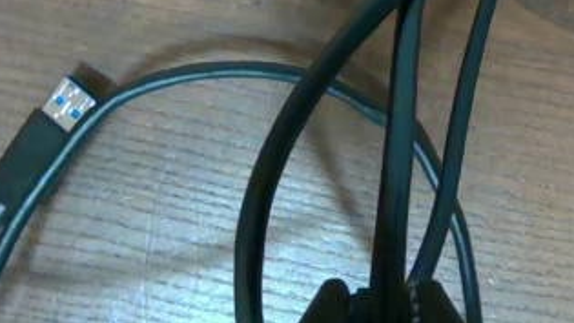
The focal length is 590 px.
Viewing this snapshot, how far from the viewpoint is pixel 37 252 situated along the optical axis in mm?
189

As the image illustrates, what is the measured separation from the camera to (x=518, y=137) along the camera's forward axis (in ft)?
0.550

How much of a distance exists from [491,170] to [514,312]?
0.045 m

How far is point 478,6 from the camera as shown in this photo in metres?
0.162

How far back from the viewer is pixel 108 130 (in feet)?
0.593

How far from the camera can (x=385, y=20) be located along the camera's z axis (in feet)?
0.541

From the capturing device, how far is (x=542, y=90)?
164 mm

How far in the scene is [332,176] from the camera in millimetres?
176

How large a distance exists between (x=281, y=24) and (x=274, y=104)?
2.3 centimetres

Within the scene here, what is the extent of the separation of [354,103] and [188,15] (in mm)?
53

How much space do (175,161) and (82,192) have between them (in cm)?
2.8

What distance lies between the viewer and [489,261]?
17.5 centimetres

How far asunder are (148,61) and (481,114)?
0.321ft

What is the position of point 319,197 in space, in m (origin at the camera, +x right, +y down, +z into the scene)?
(0.010, 0.011, 0.177)

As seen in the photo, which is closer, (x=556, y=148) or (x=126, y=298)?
(x=556, y=148)

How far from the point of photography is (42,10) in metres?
0.177

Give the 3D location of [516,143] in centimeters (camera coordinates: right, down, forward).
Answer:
(6.8, -0.5, 16.8)

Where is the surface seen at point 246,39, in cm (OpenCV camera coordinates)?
(-1.1, -3.5, 17.2)

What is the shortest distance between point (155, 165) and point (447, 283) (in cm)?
9.3
